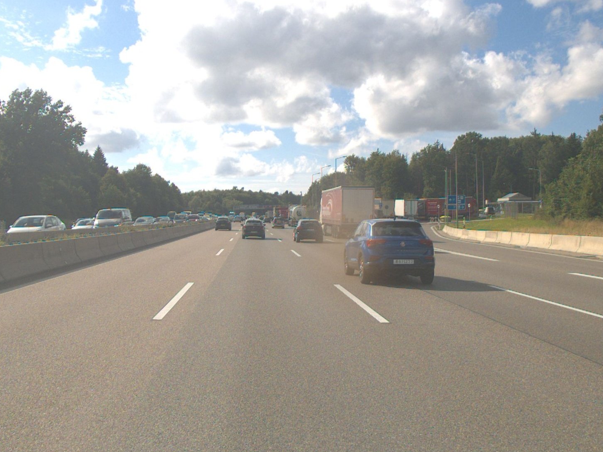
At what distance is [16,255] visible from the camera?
53.8 feet

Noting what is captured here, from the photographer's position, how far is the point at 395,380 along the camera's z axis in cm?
653

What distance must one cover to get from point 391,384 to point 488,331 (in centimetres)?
375

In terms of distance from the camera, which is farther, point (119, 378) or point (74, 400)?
point (119, 378)

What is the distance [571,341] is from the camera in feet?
28.8

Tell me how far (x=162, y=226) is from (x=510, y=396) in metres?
42.0

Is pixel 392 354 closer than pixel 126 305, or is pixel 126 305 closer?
pixel 392 354

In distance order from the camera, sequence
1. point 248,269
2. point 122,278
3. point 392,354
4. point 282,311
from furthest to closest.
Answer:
point 248,269 > point 122,278 > point 282,311 > point 392,354

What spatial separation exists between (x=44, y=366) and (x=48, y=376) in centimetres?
41

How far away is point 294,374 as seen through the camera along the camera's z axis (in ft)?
21.9

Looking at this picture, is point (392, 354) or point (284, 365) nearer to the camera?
point (284, 365)

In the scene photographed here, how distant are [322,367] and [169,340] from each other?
234cm

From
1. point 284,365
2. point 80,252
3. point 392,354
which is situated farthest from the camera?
point 80,252

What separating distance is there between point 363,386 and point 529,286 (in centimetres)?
1102

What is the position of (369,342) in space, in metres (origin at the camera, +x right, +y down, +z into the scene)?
(0.86, 1.41, 8.55)

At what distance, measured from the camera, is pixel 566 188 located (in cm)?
7670

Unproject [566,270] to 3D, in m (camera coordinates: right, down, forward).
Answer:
(8.26, 1.31, 21.28)

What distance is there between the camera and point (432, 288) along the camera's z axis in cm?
1492

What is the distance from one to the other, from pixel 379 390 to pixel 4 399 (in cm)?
328

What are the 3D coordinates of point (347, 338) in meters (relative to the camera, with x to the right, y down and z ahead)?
(0.61, 1.41, 8.86)

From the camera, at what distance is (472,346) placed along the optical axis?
329 inches

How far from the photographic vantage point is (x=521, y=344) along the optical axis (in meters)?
8.50

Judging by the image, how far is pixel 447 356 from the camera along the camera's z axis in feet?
25.3
